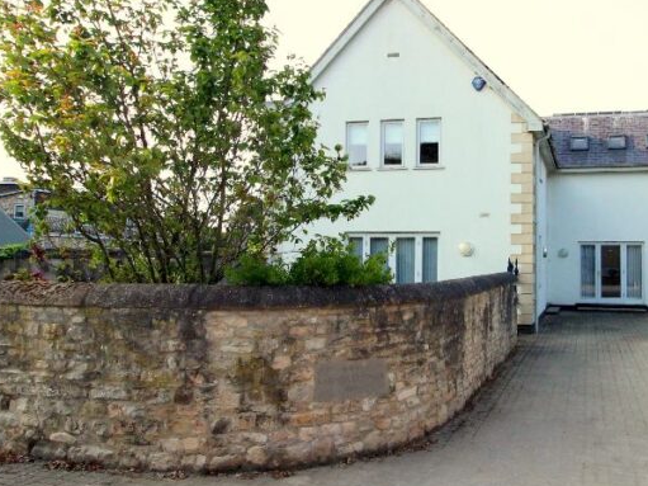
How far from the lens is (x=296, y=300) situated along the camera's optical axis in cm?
560

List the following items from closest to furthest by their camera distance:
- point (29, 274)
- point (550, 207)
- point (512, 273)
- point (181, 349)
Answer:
point (181, 349), point (29, 274), point (512, 273), point (550, 207)

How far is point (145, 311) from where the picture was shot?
5778 millimetres

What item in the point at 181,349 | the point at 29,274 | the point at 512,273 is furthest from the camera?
the point at 512,273

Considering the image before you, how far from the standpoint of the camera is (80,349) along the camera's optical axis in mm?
6013

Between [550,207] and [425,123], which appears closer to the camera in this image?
[425,123]

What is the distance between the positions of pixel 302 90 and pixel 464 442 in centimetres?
412

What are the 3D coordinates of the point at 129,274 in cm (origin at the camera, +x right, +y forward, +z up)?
(-199, 704, -34)

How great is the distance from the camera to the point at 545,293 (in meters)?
18.8

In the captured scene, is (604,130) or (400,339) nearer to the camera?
(400,339)

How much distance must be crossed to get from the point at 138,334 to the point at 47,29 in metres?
3.04

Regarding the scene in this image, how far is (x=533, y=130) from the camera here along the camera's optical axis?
13791 mm

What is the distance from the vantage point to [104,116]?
617 cm

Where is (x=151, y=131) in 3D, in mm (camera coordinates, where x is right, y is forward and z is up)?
(-1656, 6544, 1123)

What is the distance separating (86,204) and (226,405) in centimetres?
256

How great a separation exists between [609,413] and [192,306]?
5056 millimetres

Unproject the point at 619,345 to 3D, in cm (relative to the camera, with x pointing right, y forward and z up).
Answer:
(637, 1205, -224)

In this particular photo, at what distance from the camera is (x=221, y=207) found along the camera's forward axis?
22.0 ft

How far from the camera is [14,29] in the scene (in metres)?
6.26

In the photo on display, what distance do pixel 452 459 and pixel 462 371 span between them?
1929mm

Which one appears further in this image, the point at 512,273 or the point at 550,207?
the point at 550,207

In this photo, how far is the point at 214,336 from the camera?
18.4ft

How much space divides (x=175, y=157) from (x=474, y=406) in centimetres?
463
